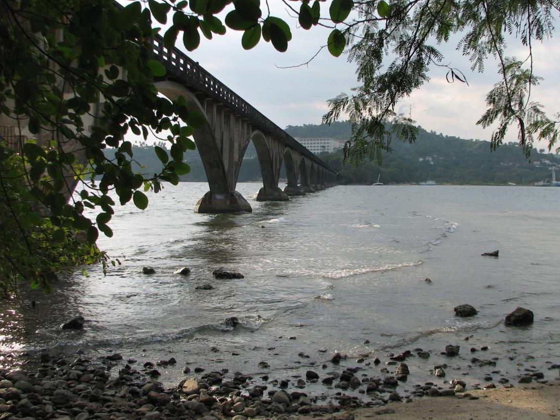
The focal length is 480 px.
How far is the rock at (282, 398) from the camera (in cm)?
424.2
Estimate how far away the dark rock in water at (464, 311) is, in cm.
776.6
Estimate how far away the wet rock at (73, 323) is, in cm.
646.9
